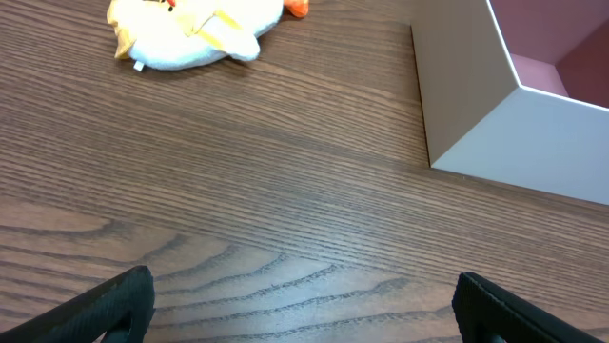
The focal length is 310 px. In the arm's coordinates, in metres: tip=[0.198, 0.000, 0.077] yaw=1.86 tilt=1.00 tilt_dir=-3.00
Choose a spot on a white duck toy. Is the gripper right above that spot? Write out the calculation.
White duck toy: pixel (176, 33)
Spot straight below the gripper: (267, 311)
Error right in the picture ≈ -0.080 m
Error up in the picture ≈ 0.171 m
Picture right, in the arm's axes = (cos(yaw), sin(yaw)) = (cos(1.86), sin(1.86)) = (-0.285, 0.958)
Picture up, in the arm's axes = (-sin(yaw), cos(yaw)) = (-0.958, -0.285)
Move = error right · picture right + error up · picture up = -0.080 · (-0.285, 0.958) + 0.171 · (-0.958, -0.285) = (-0.141, -0.125) m
New position = tip + move = (0.198, 0.000) + (-0.141, -0.125) = (0.057, -0.125) m
Distance to move = √((-0.141)² + (-0.125)²) = 0.188 m
Lined up (within 0.02 m)? 0.188 ≥ 0.02, so no
